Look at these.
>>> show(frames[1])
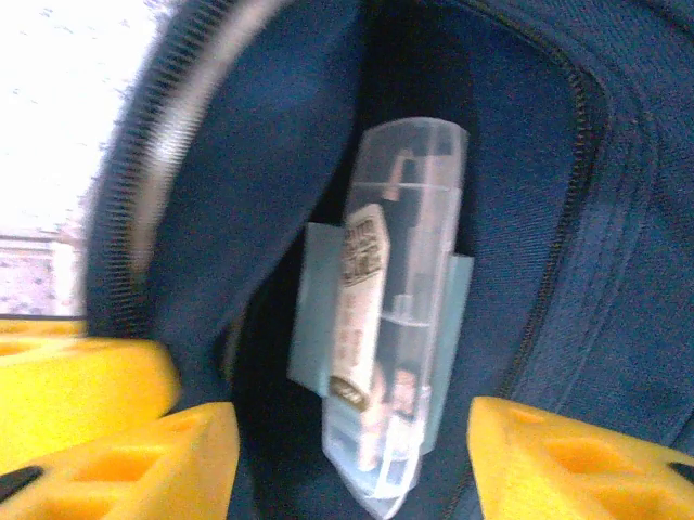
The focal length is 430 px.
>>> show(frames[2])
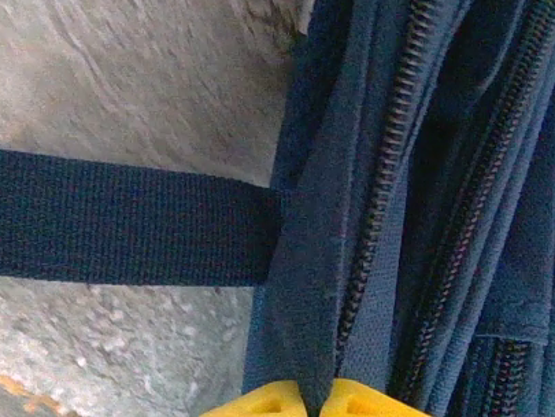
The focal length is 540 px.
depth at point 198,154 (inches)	6
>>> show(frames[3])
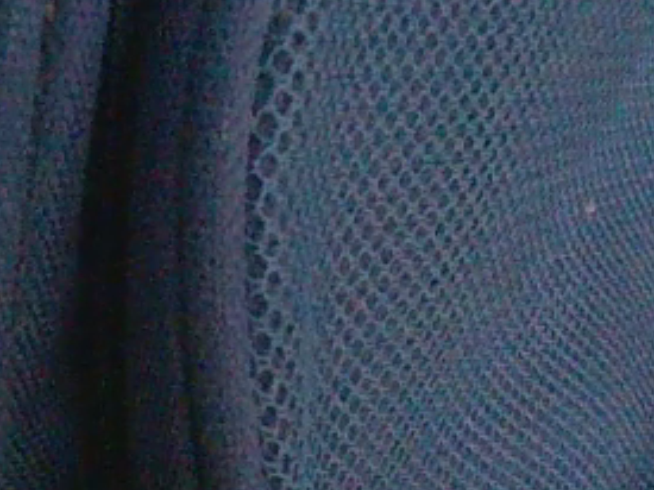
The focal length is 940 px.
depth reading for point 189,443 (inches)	3
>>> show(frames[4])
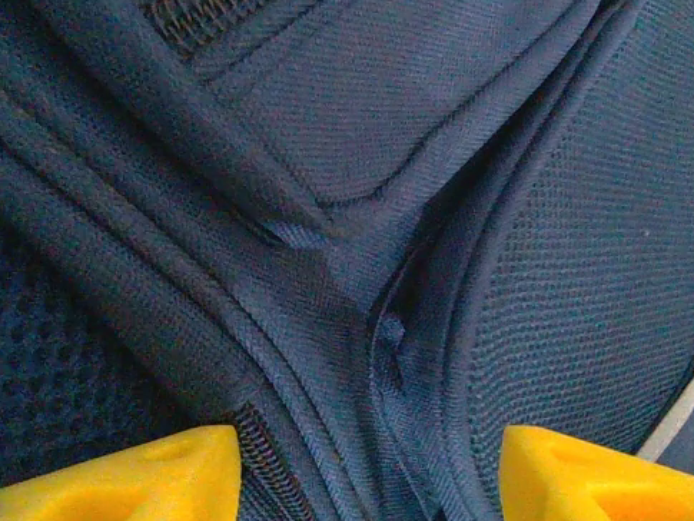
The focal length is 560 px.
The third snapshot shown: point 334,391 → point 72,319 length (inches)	1
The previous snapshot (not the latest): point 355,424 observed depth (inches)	4
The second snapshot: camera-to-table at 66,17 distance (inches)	4
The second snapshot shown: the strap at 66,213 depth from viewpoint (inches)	4
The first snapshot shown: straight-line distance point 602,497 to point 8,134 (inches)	25
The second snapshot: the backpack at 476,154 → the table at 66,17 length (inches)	4
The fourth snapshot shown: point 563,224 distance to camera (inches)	6
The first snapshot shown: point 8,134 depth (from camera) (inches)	19
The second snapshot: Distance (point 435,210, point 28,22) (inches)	4
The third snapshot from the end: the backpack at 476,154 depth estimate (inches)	5
